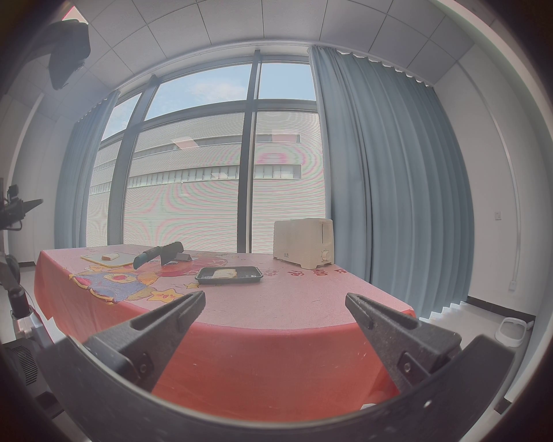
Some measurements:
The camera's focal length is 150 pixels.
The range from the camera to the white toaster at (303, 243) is 475mm.
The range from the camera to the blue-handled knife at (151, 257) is 325mm.
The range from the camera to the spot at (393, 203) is 901mm.
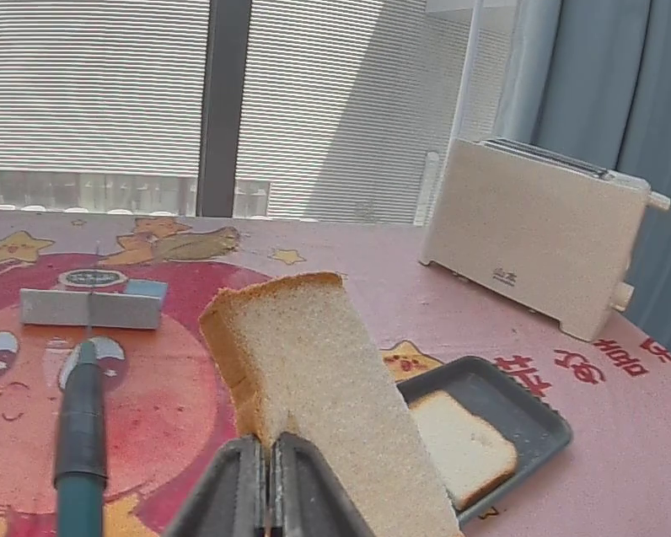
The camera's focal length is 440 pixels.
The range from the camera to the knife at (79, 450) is 164mm.
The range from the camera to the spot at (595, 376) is 394mm.
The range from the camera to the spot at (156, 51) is 749mm.
